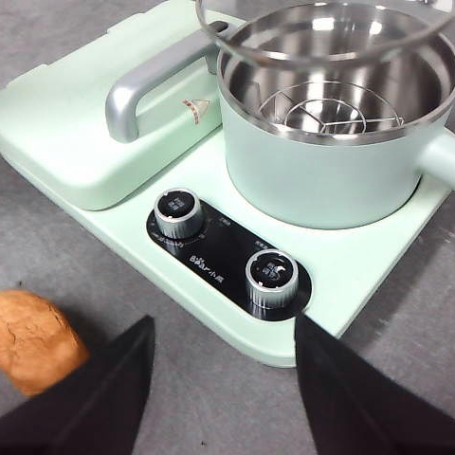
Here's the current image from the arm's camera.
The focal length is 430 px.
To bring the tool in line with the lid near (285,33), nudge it right.
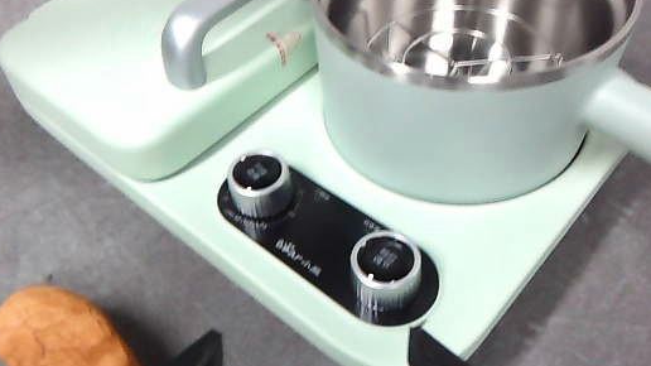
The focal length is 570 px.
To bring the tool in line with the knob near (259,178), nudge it left.
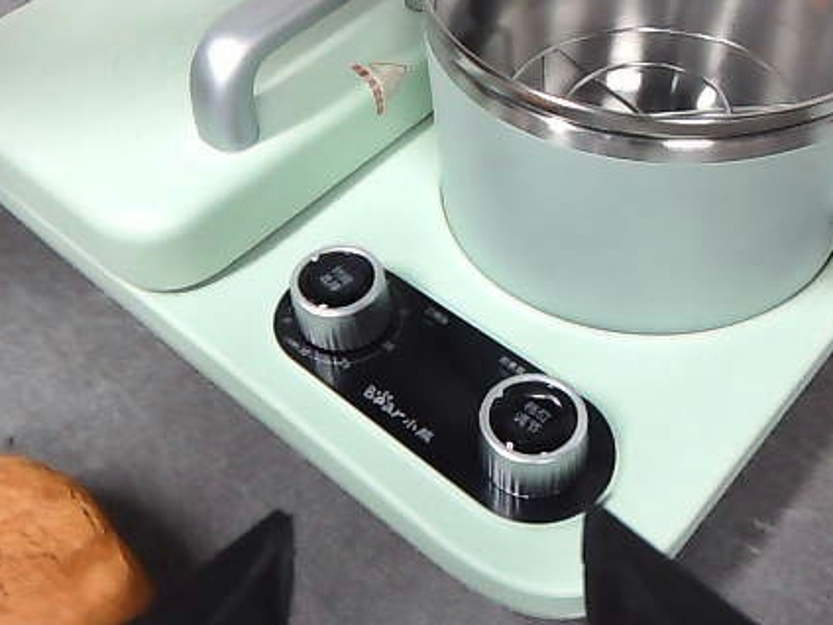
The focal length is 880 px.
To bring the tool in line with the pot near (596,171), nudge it right.
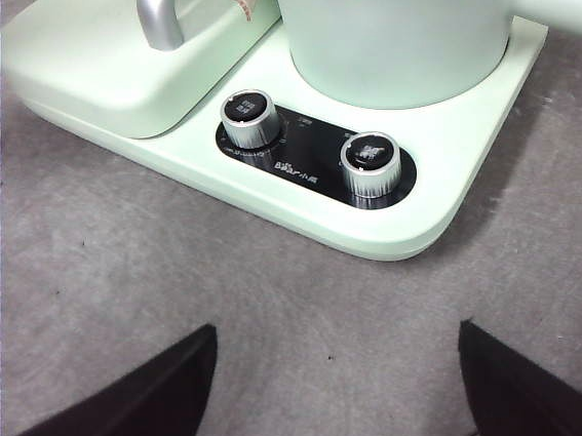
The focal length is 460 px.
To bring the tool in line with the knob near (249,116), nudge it left.
